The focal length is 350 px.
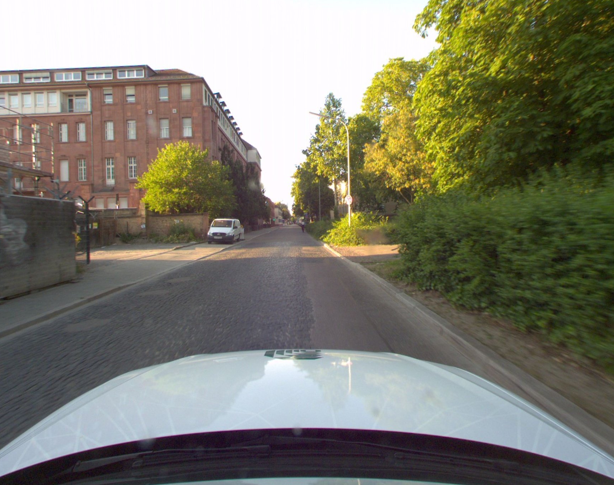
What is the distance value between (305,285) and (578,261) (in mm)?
5051

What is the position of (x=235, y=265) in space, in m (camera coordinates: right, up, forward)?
(-2.50, -0.76, 11.89)

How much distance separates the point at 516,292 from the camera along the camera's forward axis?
490 centimetres

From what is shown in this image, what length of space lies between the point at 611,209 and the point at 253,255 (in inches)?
512

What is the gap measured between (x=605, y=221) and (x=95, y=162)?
44541 millimetres

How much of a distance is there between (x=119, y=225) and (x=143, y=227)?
219 centimetres

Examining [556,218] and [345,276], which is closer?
[556,218]

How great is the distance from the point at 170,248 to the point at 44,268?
14.1 meters

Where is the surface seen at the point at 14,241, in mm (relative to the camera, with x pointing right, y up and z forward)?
(-6130, 16, 6891)

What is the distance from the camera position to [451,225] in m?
6.16

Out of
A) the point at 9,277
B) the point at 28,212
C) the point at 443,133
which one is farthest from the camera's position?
the point at 443,133

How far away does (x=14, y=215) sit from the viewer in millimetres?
6847

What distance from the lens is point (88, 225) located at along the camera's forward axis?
12.8 meters

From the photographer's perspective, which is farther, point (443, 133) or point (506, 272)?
point (443, 133)

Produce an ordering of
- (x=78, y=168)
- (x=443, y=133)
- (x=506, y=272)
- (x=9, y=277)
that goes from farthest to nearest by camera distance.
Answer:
(x=78, y=168)
(x=443, y=133)
(x=9, y=277)
(x=506, y=272)

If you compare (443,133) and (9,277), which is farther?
(443,133)

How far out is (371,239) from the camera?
20.9m

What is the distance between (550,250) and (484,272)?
1.30 meters

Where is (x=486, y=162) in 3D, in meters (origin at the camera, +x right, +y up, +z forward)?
(4.87, 2.17, 9.61)

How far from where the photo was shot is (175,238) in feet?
85.9

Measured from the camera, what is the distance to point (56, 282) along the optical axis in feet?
27.1

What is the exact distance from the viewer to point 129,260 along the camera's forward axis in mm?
14208

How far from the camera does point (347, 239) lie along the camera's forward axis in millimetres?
21191
